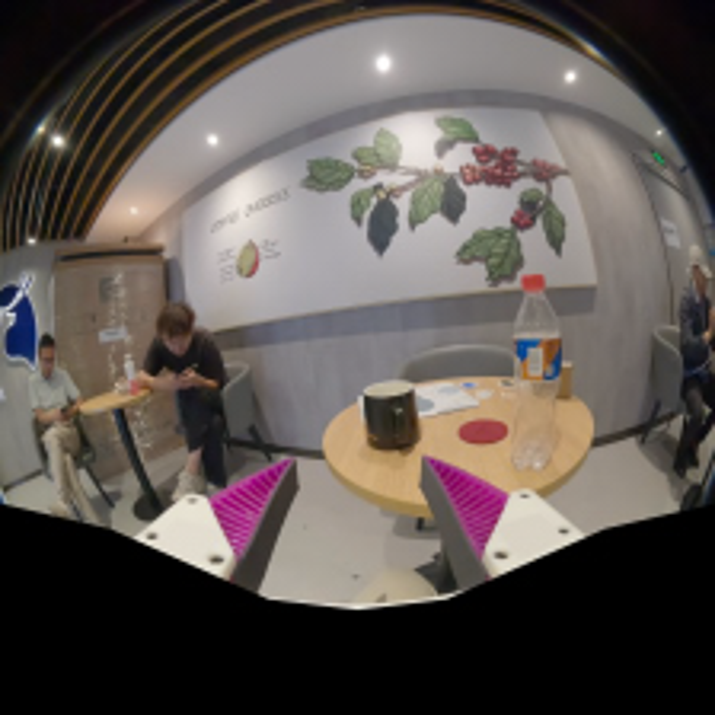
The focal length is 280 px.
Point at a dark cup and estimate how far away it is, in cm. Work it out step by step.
Location: (391, 413)
Edge pixels: (366, 418), (416, 412)
Apparent size = √((416 − 366)² + (418 − 412)²) = 50 px
True size ≈ 8.3 cm
Depth = focal length × true size / apparent size = 280 × 8.3 / 50 = 46.5 cm
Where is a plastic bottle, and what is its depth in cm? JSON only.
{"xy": [537, 330], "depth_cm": 26.3}
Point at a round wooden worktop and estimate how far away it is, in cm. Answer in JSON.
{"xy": [400, 477], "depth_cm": 36.1}
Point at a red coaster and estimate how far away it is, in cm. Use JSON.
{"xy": [483, 429], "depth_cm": 44.9}
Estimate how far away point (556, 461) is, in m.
0.29
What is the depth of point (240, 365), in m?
1.91
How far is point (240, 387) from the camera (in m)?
1.70
